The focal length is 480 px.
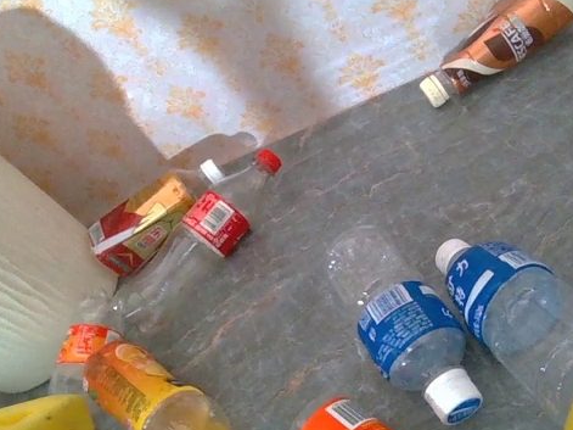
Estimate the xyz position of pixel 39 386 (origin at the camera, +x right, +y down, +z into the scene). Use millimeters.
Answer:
(-293, 205, 580)

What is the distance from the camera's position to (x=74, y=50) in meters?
0.581

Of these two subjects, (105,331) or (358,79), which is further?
(358,79)

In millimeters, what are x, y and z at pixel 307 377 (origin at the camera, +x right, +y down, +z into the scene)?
(18, 135, 391)

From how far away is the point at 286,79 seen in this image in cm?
58.7

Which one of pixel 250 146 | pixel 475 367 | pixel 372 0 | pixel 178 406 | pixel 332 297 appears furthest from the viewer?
pixel 250 146

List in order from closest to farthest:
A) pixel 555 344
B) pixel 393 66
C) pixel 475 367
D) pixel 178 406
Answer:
1. pixel 555 344
2. pixel 475 367
3. pixel 178 406
4. pixel 393 66

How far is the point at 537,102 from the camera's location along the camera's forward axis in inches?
17.37

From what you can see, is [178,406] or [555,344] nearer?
[555,344]

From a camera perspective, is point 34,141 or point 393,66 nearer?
point 393,66

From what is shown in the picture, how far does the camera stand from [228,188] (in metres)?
0.538

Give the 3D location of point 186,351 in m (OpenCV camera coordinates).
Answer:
(-0.101, 0.139, 0.486)

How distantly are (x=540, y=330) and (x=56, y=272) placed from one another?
1.648 ft

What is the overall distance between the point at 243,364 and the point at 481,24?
411 mm

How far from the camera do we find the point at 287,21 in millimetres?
534

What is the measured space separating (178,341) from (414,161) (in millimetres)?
308

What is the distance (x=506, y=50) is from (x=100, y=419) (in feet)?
1.819

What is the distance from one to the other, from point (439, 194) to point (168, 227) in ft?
1.082

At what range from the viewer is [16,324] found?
1.722 feet

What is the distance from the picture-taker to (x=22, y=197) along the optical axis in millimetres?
549

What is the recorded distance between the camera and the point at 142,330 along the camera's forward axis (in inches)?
21.38

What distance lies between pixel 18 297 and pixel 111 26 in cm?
31.2

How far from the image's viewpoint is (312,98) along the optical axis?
602mm
